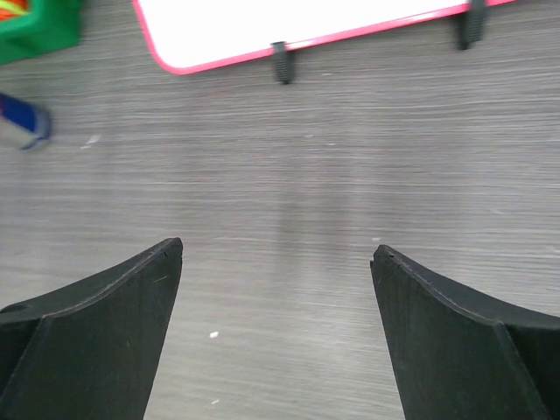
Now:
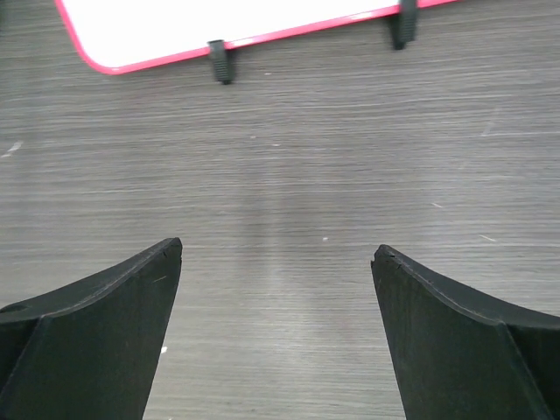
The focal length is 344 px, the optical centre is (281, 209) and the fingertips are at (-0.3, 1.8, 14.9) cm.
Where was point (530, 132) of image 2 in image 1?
out of view
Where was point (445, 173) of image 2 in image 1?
[509, 179]
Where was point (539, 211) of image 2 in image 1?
out of view
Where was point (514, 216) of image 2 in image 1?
out of view
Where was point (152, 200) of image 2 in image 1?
[210, 193]
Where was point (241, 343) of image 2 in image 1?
[287, 335]
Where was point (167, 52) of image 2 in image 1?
[231, 54]
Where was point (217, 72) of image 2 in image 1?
[278, 72]
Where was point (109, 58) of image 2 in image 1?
[179, 59]
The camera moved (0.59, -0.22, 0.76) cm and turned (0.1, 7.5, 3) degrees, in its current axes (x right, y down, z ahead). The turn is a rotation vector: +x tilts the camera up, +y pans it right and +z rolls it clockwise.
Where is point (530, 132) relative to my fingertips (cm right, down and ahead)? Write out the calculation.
In image 1: out of view, so can't triangulate
Estimated depth ≈ 27.5 cm
Right of the camera ≈ 20.2 cm
Down from the camera ≈ -6.3 cm
Offset = (right, down, depth) − fingertips = (20.2, -6.3, 27.5) − (-0.3, 1.8, 14.9) = (20.5, -8.1, 12.6) cm
Is that point where the fingertips would close? no
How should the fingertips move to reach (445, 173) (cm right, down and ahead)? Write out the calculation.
In image 1: (509, 179)
Lens distortion: small
Without the rotation = (509, 179) rotated by (-0.1, -7.5, -3) degrees = (447, 172)
Shift in x = 447 − 445 = 2 px, too small to triangulate
Estimated depth ≈ 28.1 cm
Right of the camera ≈ 13.6 cm
Down from the camera ≈ -3.0 cm
Offset = (right, down, depth) − fingertips = (13.6, -3.0, 28.1) − (-0.3, 1.8, 14.9) = (13.9, -4.8, 13.2) cm
Is that point where the fingertips would close? no
